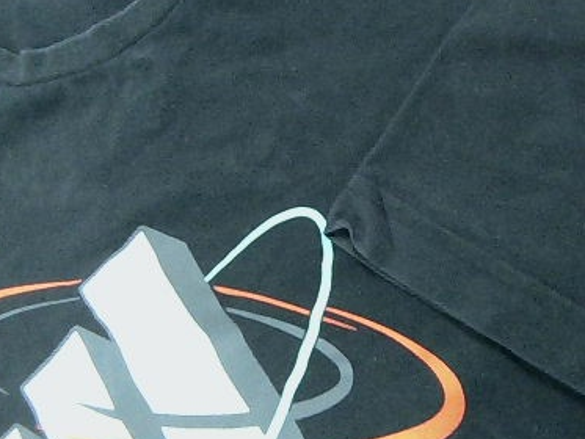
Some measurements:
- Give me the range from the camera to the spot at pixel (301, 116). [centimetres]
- About 27.8cm.
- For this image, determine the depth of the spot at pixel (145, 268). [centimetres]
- 29.6cm.
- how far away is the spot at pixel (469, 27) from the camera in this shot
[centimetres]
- 25.4cm, roughly.
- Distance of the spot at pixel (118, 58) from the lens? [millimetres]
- The spot at pixel (118, 58) sits about 312mm away.
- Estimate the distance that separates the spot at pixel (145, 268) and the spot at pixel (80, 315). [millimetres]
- Straight line: 36mm.
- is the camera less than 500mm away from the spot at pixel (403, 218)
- Yes
